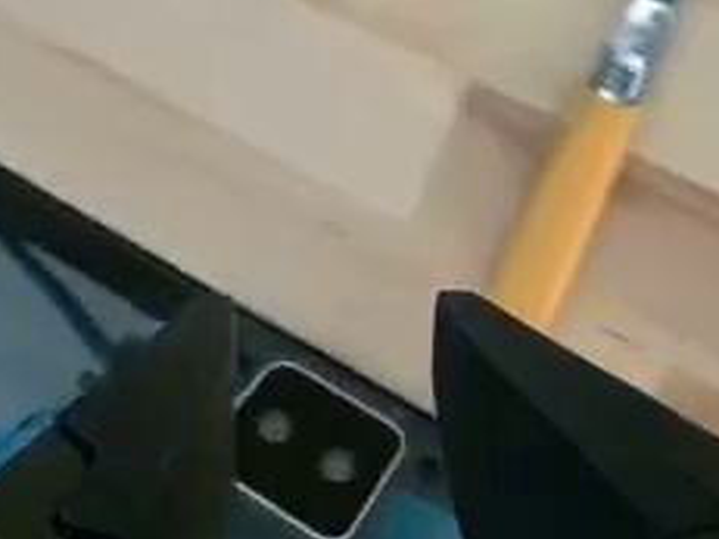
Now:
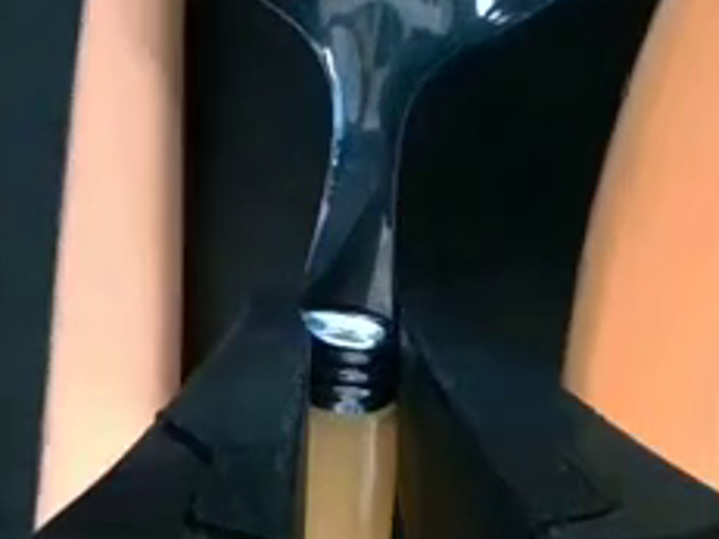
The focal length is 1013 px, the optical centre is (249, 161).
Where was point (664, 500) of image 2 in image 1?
on the gripper
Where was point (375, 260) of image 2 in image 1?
moved
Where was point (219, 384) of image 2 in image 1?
on the gripper
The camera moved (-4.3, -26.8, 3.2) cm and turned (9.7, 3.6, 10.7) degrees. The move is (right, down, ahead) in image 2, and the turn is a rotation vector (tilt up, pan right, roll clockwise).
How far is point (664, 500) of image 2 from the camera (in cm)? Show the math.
Same point in image 1: it moves with the camera, so can't triangulate
Depth ~ 6.3 cm
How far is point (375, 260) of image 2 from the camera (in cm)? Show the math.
Same point in image 1: it moved, so can't triangulate
Depth ~ 9.8 cm
